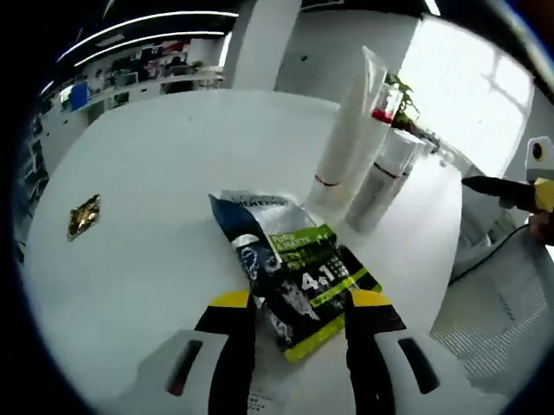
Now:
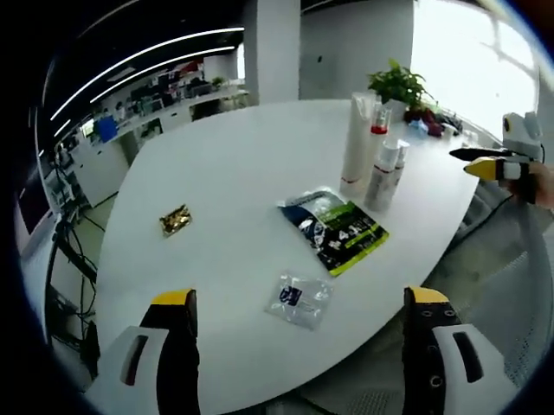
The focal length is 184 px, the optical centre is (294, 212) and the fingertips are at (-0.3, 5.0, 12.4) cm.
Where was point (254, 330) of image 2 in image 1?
out of view
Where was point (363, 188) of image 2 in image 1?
[348, 197]
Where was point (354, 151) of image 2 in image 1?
[344, 138]
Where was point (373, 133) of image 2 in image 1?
[374, 119]
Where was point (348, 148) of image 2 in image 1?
[336, 131]
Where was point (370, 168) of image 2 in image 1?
[364, 169]
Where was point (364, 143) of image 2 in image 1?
[360, 131]
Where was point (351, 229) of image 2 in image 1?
[323, 273]
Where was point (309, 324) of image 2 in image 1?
out of view
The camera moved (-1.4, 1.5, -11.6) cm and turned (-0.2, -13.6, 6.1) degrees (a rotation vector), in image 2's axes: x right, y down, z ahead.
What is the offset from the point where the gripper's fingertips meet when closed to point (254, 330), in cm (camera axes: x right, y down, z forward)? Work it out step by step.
In image 1: out of view, so can't triangulate
Depth by eye ≈ 16.8 cm
Right of the camera ≈ -4.4 cm
Down from the camera ≈ 13.0 cm
From the fingertips = (right, down, depth) - fingertips = (-4.4, 13.0, 16.8) - (-0.3, 5.0, 12.4) = (-4.1, 8.0, 4.4) cm
Is that point where the fingertips would close? no
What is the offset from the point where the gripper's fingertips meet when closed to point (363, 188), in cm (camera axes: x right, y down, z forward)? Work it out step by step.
In image 1: (348, 197)
Lens distortion: too large to triangulate
Depth by eye ≈ 33.2 cm
Right of the camera ≈ 13.2 cm
Down from the camera ≈ -4.6 cm
From the fingertips = (right, down, depth) - fingertips = (13.2, -4.6, 33.2) - (-0.3, 5.0, 12.4) = (13.5, -9.6, 20.8) cm
Is that point where the fingertips would close? no
